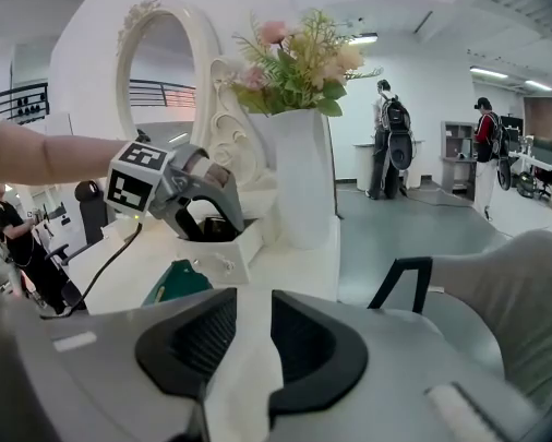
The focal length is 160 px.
At which pixel can you see any drawer, and how far away, in m? Not visible? Then just say absent.
Answer:
(227,251), 0.234 m
The spot at (169,150) or the spot at (330,259), farther from camera? Tell me briefly.
Answer:
Probably the spot at (330,259).
